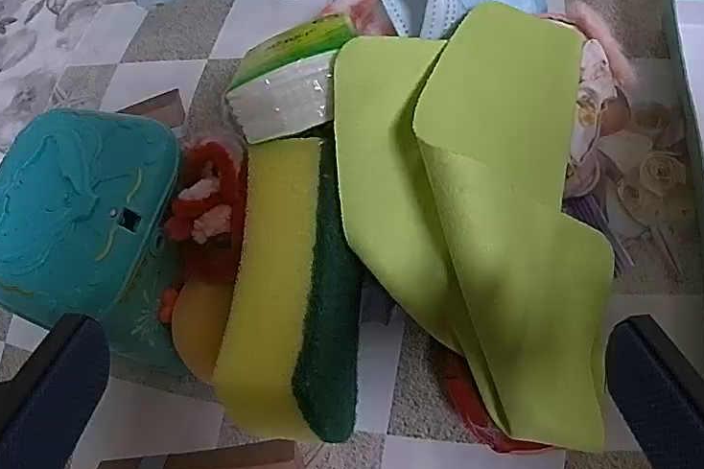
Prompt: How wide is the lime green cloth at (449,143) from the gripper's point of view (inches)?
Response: 2.9 inches

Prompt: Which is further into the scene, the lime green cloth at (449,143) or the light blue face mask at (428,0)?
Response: the light blue face mask

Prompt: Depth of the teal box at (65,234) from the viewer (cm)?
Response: 17.5 centimetres

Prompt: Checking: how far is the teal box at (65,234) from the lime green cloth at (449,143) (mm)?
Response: 125 millimetres

